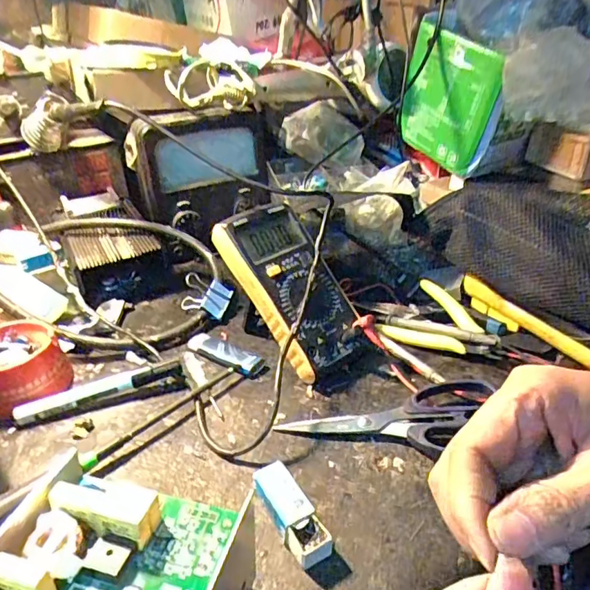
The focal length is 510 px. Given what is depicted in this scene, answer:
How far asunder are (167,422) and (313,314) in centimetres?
15.6

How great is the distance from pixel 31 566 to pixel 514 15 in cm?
59.0

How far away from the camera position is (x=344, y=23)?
566 millimetres

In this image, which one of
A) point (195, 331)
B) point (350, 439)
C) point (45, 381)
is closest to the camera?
point (350, 439)

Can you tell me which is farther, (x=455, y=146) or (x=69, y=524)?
(x=455, y=146)

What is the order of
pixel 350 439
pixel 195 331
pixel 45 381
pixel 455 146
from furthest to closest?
1. pixel 455 146
2. pixel 195 331
3. pixel 45 381
4. pixel 350 439

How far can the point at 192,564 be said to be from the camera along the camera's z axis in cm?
24.9

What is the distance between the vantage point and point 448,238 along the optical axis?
1.709ft

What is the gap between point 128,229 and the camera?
0.617 m

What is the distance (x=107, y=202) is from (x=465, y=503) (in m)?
0.608

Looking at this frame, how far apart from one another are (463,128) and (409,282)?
0.189 metres

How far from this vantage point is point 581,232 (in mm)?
444

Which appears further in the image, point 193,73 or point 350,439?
point 193,73

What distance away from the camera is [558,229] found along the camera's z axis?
45.0 centimetres

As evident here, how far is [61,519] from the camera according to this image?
0.845 ft

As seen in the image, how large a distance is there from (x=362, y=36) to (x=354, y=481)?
498mm

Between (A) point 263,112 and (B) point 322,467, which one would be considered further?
(A) point 263,112

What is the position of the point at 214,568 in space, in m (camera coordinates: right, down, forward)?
(-0.039, 0.133, 0.247)

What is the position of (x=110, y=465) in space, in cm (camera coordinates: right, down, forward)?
(-13.8, 12.8, 38.2)

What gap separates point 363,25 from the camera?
0.587 meters

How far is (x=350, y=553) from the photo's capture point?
316 millimetres

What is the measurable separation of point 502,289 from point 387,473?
225 millimetres

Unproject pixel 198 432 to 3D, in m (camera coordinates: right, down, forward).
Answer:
(-0.077, 0.110, 0.406)
